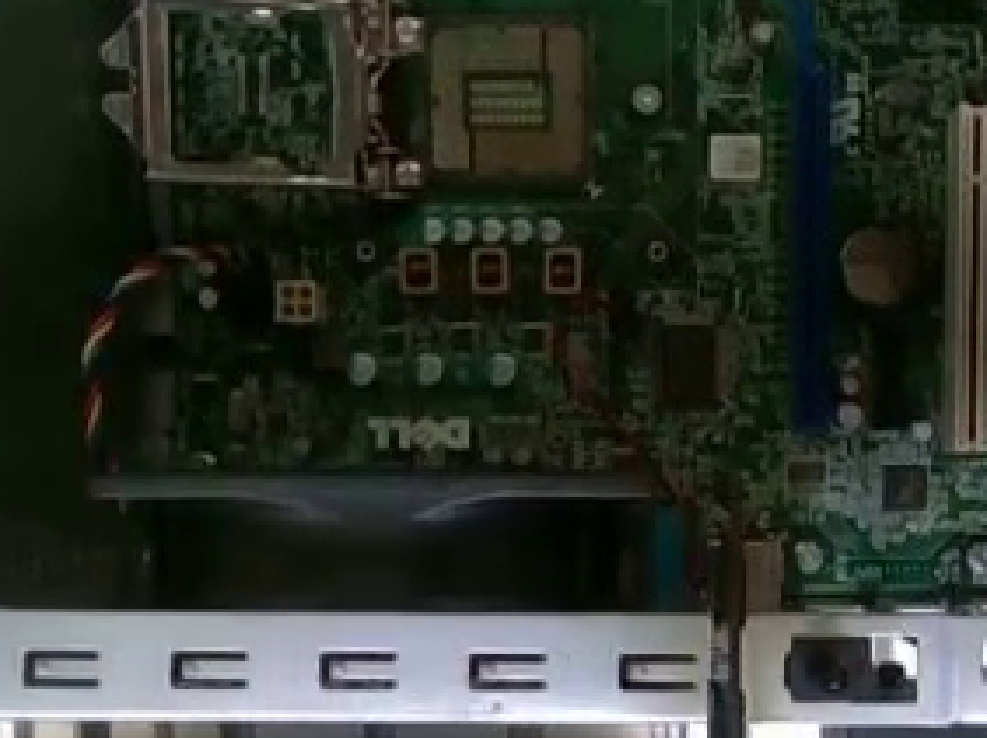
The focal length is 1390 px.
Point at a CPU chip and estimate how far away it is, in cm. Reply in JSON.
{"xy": [509, 85], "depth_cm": 35.2}
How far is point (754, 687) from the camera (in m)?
0.205
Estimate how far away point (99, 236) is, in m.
0.327
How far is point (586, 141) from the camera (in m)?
0.352
